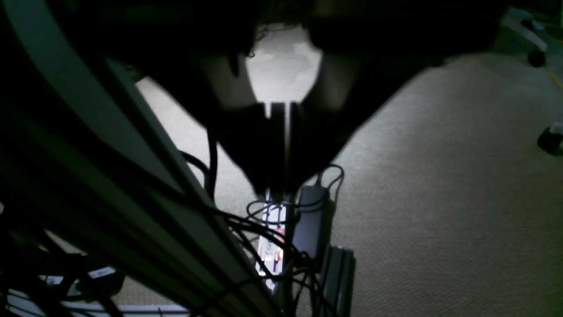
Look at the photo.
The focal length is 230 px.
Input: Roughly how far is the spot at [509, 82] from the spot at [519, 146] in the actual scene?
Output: Approximately 356 millimetres
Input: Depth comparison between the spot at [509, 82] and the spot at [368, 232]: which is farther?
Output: The spot at [509, 82]
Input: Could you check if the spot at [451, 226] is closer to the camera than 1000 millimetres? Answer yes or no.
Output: Yes
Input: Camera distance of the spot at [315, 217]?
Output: Approximately 621 millimetres
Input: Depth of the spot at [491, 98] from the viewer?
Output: Approximately 864 millimetres
